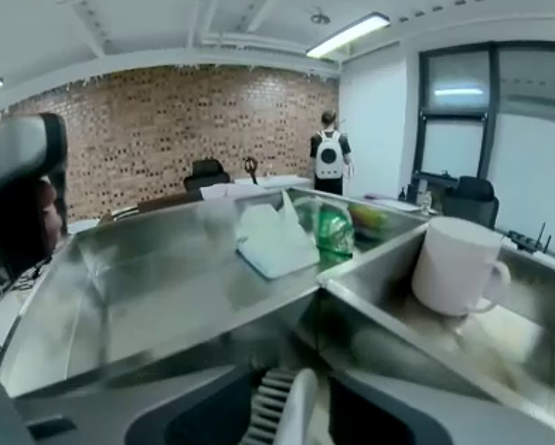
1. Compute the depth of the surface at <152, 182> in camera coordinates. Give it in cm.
Maybe 311 centimetres.
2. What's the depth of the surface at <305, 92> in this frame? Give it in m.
About 3.50 metres.
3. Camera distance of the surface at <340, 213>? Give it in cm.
It's roughly 32 centimetres from the lens.
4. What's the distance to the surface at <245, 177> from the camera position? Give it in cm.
361 centimetres or so.
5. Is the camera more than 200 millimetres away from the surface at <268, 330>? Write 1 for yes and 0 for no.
0
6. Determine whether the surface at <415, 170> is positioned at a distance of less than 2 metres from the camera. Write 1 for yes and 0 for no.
0
